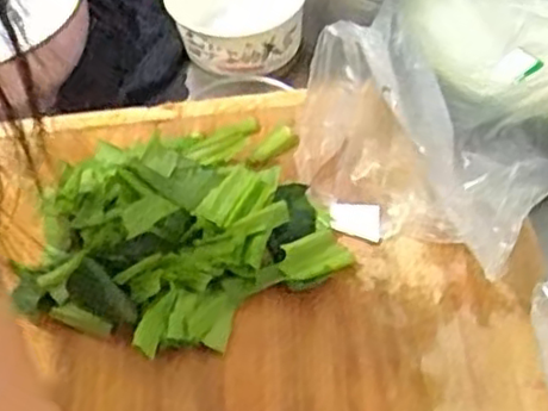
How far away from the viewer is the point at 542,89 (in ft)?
1.47

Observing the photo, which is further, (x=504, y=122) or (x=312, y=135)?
(x=312, y=135)

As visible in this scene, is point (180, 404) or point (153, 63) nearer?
point (180, 404)

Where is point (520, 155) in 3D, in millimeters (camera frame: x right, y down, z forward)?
(142, -29, 443)

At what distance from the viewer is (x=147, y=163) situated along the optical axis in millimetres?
481

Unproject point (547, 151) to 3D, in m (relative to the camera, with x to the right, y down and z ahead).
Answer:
(0.171, -0.034, 0.479)

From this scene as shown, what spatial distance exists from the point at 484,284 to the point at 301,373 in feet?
0.40

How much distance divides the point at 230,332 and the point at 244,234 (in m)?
0.06

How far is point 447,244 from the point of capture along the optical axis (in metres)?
0.47

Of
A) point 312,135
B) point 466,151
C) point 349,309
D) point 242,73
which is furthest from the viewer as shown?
point 242,73

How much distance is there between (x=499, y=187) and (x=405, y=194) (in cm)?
8.8

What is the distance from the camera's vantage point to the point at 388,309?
1.505ft

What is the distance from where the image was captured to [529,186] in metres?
0.43

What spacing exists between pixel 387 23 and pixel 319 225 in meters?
0.13

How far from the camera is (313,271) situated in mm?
462

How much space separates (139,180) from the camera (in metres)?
0.47

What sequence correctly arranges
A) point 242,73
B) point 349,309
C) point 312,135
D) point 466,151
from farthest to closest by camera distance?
point 242,73
point 312,135
point 349,309
point 466,151

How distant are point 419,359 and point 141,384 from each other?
0.521ft

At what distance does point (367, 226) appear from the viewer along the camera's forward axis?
49.2cm

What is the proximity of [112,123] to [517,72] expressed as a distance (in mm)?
280

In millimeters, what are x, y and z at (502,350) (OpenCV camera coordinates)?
(130, 82, 432)

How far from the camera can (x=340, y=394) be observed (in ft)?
1.40

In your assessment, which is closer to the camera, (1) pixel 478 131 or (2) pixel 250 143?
(1) pixel 478 131
